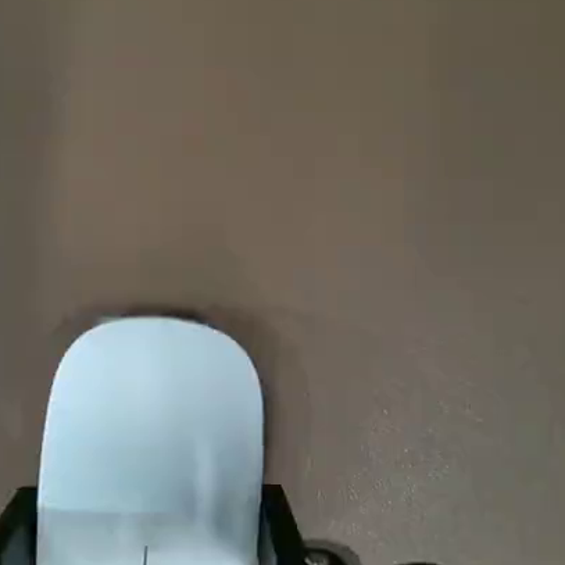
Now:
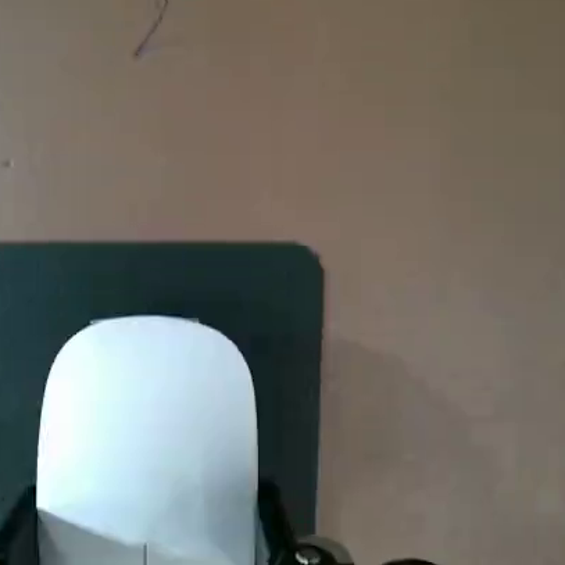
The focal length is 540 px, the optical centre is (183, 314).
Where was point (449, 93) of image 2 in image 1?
out of view
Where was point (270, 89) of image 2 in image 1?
out of view
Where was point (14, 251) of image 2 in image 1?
out of view
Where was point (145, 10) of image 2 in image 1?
out of view
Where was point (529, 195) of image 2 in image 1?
out of view
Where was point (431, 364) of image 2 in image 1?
out of view
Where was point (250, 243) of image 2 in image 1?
out of view
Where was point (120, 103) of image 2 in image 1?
out of view
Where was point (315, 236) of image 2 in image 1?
out of view
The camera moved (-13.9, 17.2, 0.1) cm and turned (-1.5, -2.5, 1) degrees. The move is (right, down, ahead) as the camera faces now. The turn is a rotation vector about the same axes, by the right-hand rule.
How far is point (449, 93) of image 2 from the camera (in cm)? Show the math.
In image 1: out of view, so can't triangulate
Estimated depth ≈ 16.4 cm
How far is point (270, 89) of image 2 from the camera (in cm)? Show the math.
In image 1: out of view, so can't triangulate
Estimated depth ≈ 16.5 cm
